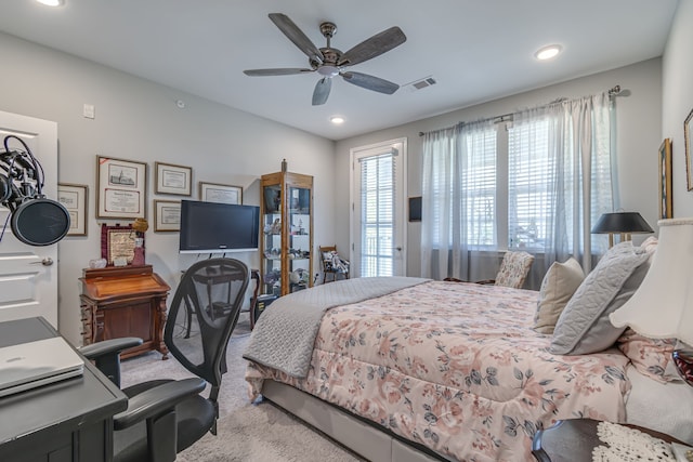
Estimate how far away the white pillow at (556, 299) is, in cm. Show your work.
Opposite edges: (575, 259), (534, 329)
Actual size: about 39.9 cm
Size in pixels = sqrt((575 - 534)^2 + (329 - 259)^2) = 81 px
Focal length: about 320 px
Depth = focal length * actual size / size in pixels = 320 * 39.9 / 81 = 157.6 cm
